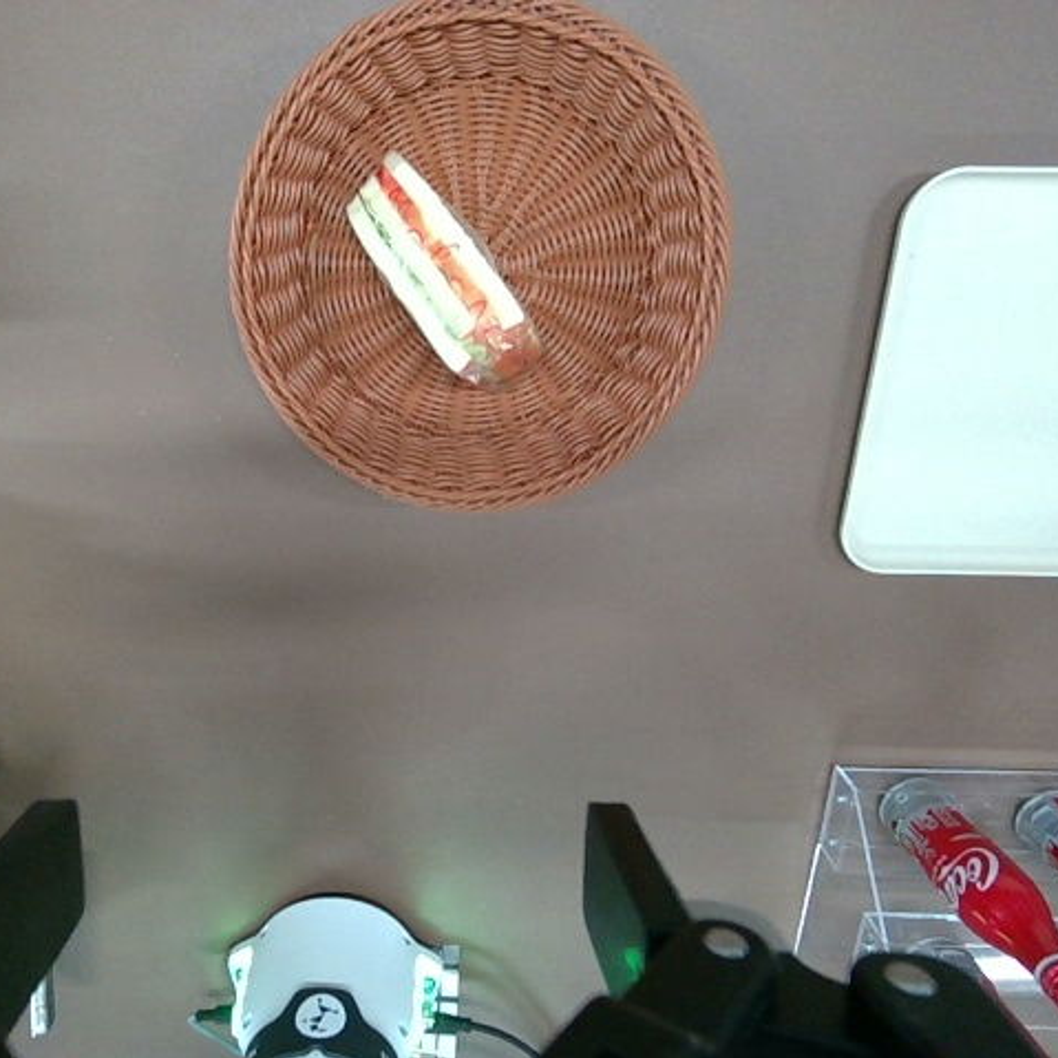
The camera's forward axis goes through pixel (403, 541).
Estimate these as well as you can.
Input: Tell me the x, y and z of the sandwich as seen from the camera, in cm, with x right, y down, z forward.
Output: 1.9, -15.1, 46.2
